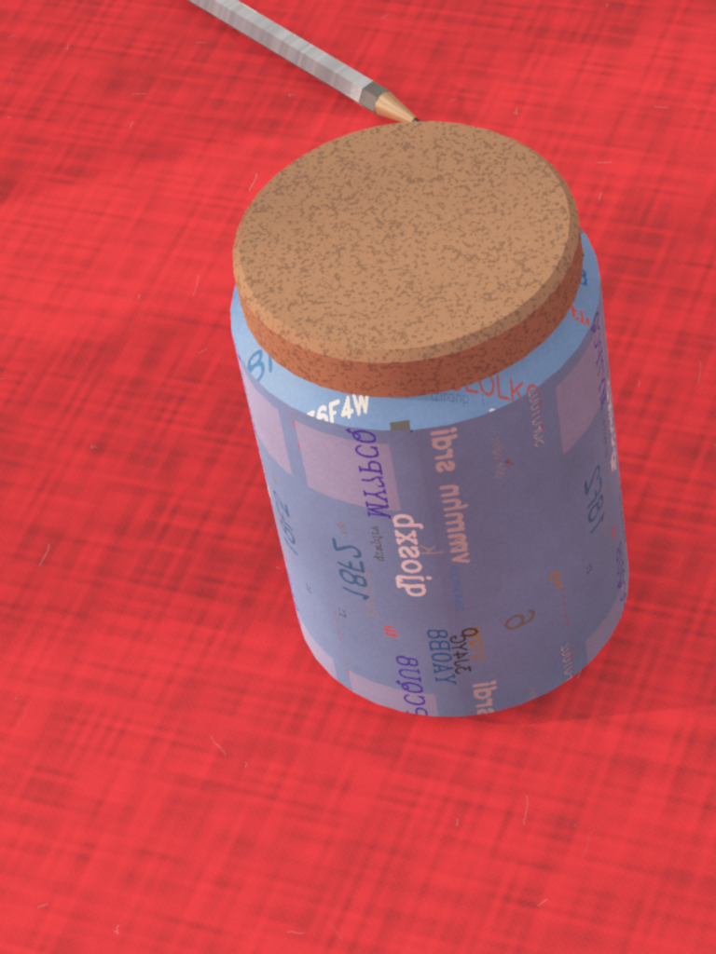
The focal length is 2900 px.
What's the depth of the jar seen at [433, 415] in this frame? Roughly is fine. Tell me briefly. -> About 644 mm.
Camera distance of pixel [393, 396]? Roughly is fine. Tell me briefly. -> Around 642 mm.
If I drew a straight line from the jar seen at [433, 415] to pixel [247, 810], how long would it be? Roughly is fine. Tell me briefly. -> About 129 mm apart.
